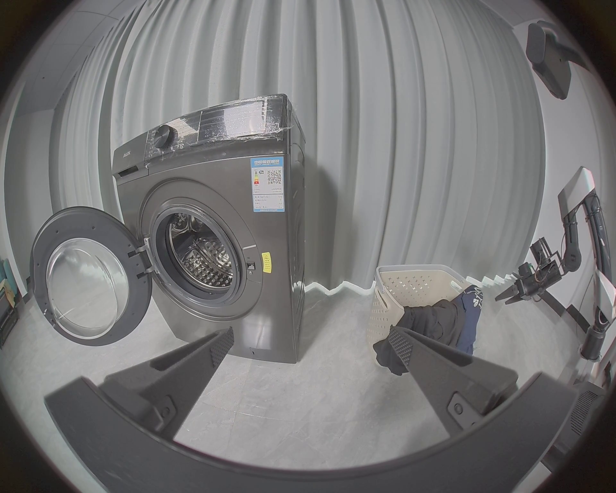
**Depth of point [176, 309] from the viewer in cm? Format: JSON**
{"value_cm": 51.5}

**Which is nearer to the camera, would you say: the drum located at [199, 256] or point [433, 245]? Format: JSON**
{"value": "drum located at [199, 256]"}

**Which has the larger depth value, point [275, 146] or point [358, 179]? Format: JSON**
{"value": "point [358, 179]"}

**Checking: how far is point [363, 377] from my camera right now in cm? Format: JSON**
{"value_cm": 52.5}

**From this vantage point, how far off is point [166, 287] in cm? Format: JSON**
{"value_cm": 48.7}

